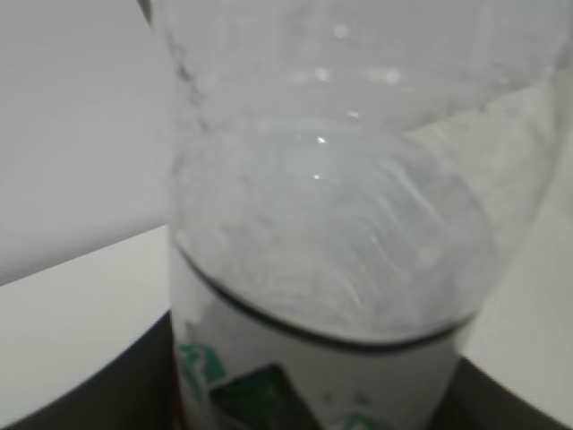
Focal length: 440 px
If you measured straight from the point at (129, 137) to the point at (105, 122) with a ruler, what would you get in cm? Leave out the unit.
2.1
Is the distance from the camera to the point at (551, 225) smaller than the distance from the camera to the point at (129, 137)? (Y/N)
Y
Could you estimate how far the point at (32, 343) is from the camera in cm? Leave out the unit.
31.9
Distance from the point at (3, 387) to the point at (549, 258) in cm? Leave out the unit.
35.6
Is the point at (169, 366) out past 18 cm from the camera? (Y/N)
N
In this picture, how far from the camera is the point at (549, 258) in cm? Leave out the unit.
26.1
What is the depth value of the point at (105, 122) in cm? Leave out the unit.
33.2
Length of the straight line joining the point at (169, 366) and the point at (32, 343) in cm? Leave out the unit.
29.0
